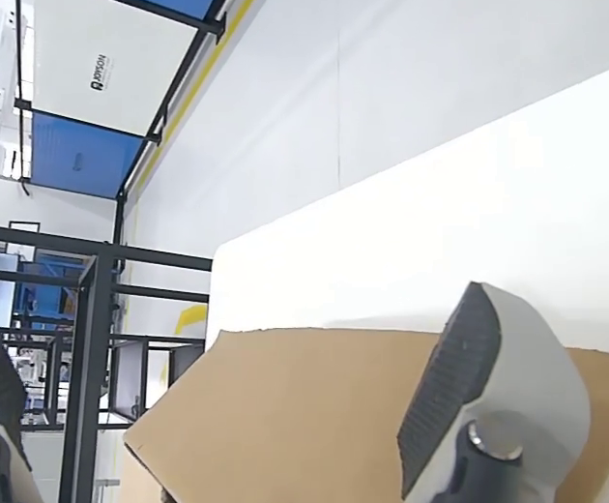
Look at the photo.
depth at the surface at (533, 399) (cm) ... 8
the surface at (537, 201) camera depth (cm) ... 27
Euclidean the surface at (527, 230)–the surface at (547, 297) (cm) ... 4
